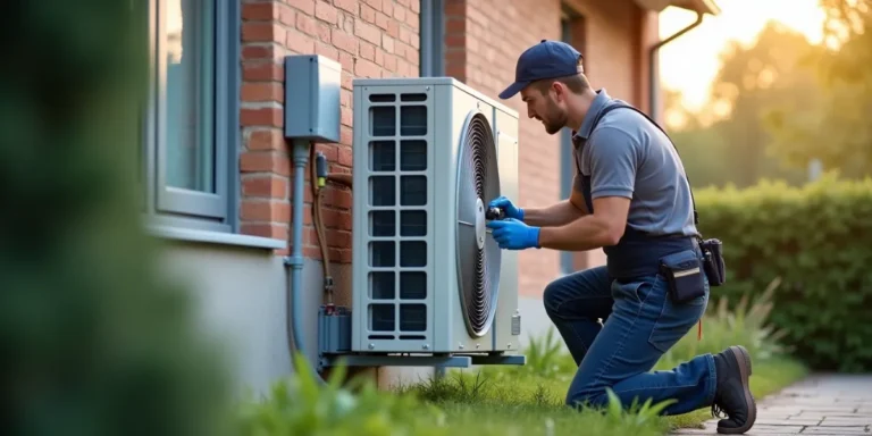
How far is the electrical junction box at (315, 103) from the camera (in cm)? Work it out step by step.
Opposite edges: (313, 54), (311, 140)
Real span ≈ 32.3 cm
Apparent span = sqrt((313 - 311)^2 + (140 - 54)^2) = 86 px
Focal length ≈ 1340 px
Distance from the camera = focal length * real span / apparent span = 1340 * 32.3 / 86 = 503.3 cm
